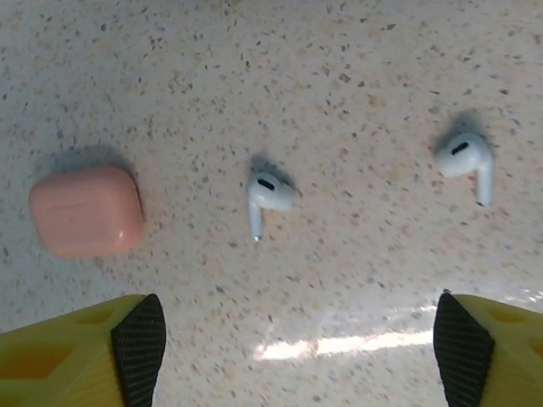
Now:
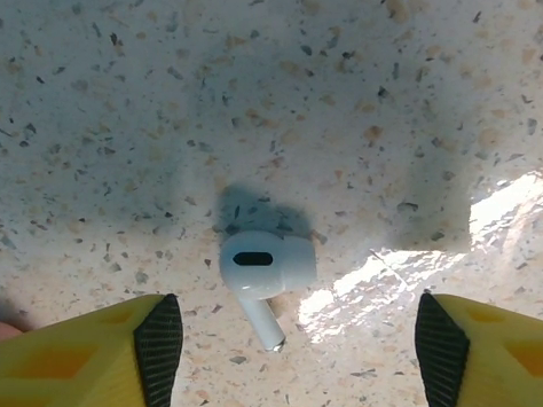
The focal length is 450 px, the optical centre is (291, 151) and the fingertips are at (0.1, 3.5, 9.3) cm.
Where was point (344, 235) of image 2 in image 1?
[314, 196]
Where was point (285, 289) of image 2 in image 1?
[274, 207]
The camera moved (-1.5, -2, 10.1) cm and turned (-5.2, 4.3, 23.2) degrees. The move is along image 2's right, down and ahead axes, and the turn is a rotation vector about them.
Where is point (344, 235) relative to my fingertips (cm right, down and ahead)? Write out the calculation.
In image 1: (314, 196)
Lens distortion: small
Corrected for the turn = (314, 196) rotated by (5.2, -4.3, -23.2) degrees = (289, 150)
Disparity in y = 150 - 235 = -85 px
Pixels from centre = 150 - 151 = -1 px
Depth = (focal length * move down - pixels from centre * move ahead) / disparity = (450 * (-2) - (-1) * 10.1) / (-85) = (-900 - (-10.1)) / (-85) = -889.9 / (-85) = 10.5 cm
Right of the camera = (x - centre x) * depth / focal length = (344 - 291) * 10.5 / 450 = 1.2 cm
Down from the camera = (y - centre y) * depth / focal length = (235 - 151) * 10.5 / 450 = 2.0 cm
From the fingertips = (right, down, depth) - fingertips = (1.2, 2.0, 10.5) - (0.1, 3.5, 9.3) = (1.1, -1.5, 1.2) cm
Would the fingertips close on that exact spot? no
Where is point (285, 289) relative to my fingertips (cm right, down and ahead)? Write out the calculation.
In image 1: (274, 207)
Lens distortion: small
Corrected for the turn = (274, 207) rotated by (5.2, -4.3, -23.2) degrees = (256, 176)
Disparity in y = 176 - 289 = -113 px
Pixels from centre = 176 - 151 = 25 px
Depth = (focal length * move down - pixels from centre * move ahead) / disparity = (450 * (-2) - 25 * 10.1) / (-113) = (-900 - 252.5) / (-113) = -1152.5 / (-113) = 10.2 cm
Right of the camera = (x - centre x) * depth / focal length = (285 - 291) * 10.2 / 450 = -0.1 cm
Down from the camera = (y - centre y) * depth / focal length = (289 - 151) * 10.2 / 450 = 3.1 cm
From the fingertips = (right, down, depth) - fingertips = (-0.1, 3.1, 10.2) - (0.1, 3.5, 9.3) = (-0.2, -0.4, 0.9) cm
Would the fingertips close on that exact spot? maybe
